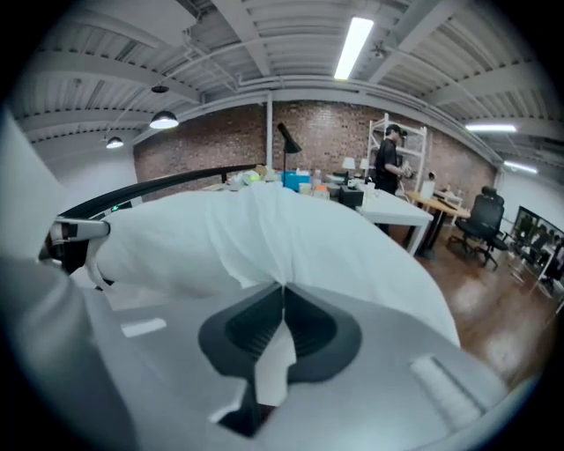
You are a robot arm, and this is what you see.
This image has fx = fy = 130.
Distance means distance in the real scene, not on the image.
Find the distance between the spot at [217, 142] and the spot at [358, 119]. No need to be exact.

Just about 326 centimetres.

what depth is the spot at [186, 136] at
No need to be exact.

Roughly 280 centimetres from the viewpoint.

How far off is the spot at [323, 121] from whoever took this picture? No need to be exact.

Around 232 centimetres.

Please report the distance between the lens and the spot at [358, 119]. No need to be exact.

Approximately 217 centimetres.

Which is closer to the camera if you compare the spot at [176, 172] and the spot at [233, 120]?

The spot at [233, 120], I think.

